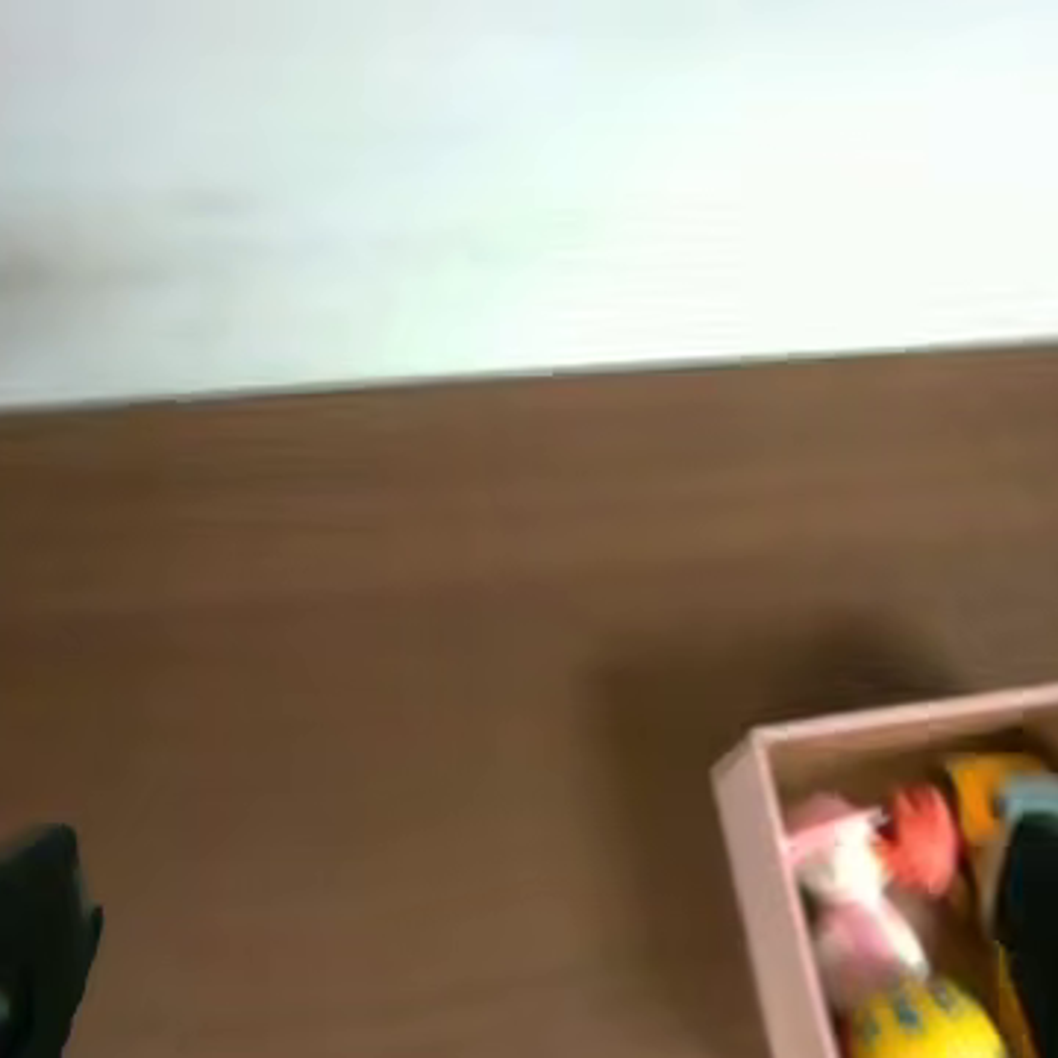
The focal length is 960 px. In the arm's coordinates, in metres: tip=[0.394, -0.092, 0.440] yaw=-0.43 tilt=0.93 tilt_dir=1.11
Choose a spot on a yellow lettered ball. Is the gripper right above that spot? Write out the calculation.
Yellow lettered ball: pixel (921, 1018)
Spot straight below the gripper: (516, 988)
Error right in the picture ≈ 0.177 m
Error up in the picture ≈ -0.014 m
Picture right, in the arm's axes = (cos(yaw), sin(yaw)) = (cos(-0.43), sin(-0.43)) = (0.909, -0.417)
Picture up, in the arm's axes = (-sin(yaw), cos(yaw)) = (0.417, 0.909)
Move = error right * picture right + error up * picture up = 0.177 * (0.909, -0.417) + (-0.014) * (0.417, 0.909) = (0.155, -0.087) m
Target = tip + move = (0.394, -0.092) + (0.155, -0.087) = (0.549, -0.179) m
Distance to move = sqrt(0.155^2 + (-0.087)^2) = 0.178 m
Lined up (within 0.02 m)? 0.178 >= 0.02, so no
